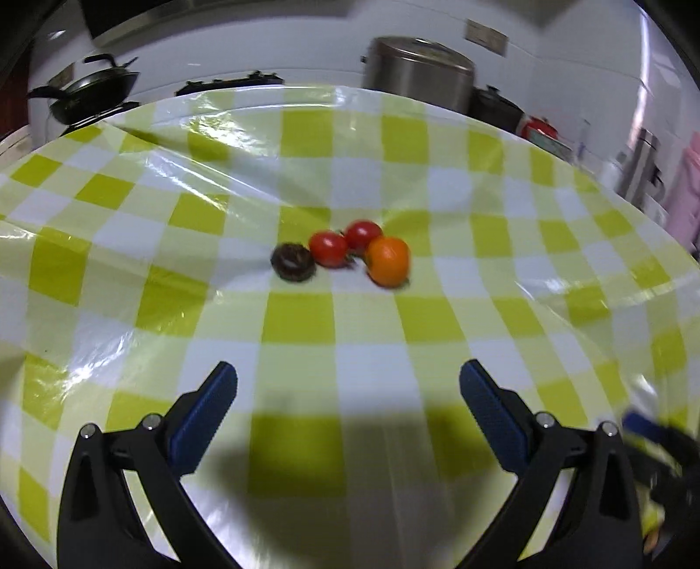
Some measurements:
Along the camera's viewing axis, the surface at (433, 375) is nineteen centimetres out.
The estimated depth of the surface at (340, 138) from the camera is twenty-six centimetres.
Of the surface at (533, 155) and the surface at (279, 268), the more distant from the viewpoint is the surface at (533, 155).
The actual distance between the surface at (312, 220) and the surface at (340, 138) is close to ten centimetres.
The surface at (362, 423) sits sixteen centimetres from the camera.
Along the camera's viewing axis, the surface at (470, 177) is twenty-nine centimetres out.
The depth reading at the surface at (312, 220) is twenty-eight centimetres.
